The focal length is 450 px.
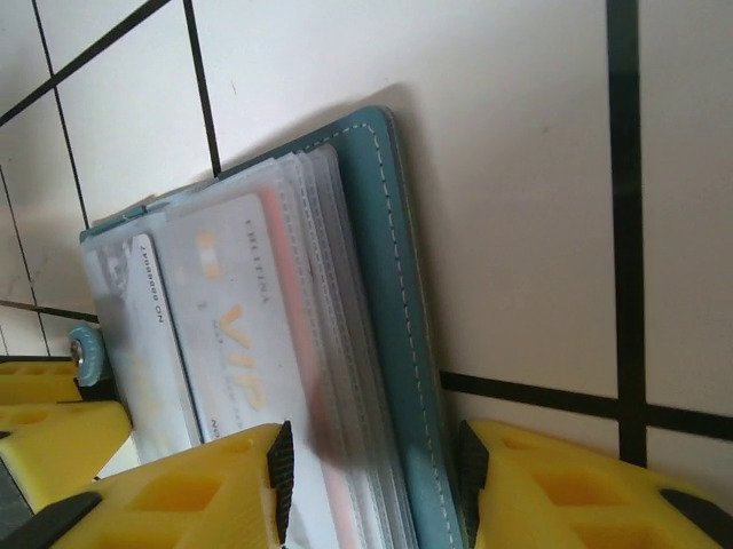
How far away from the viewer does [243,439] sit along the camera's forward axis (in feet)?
0.27

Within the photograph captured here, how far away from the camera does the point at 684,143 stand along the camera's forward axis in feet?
0.20

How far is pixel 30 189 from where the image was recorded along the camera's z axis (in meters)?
0.22

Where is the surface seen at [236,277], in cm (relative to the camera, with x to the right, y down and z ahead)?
(-3.0, 0.0, 10.4)

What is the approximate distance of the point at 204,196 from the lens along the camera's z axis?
0.11 metres

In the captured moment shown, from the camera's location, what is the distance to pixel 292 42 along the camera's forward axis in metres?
0.10

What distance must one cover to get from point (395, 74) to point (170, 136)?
0.273ft

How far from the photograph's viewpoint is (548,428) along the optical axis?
8.1 centimetres

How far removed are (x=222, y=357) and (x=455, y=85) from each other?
0.283 ft

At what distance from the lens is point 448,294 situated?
0.287ft

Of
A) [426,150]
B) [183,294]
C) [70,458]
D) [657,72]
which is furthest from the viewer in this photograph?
[70,458]

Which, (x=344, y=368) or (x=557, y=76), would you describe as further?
(x=344, y=368)

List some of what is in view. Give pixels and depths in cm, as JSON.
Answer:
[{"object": "card", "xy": [246, 332], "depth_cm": 10.7}]

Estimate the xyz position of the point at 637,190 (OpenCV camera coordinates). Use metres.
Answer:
(0.039, -0.013, 0.065)

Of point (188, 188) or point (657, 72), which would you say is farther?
point (188, 188)

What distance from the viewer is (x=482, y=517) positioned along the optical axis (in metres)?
0.08

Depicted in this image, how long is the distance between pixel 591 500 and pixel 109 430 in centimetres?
16.5

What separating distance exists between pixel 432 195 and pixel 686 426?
0.180 ft
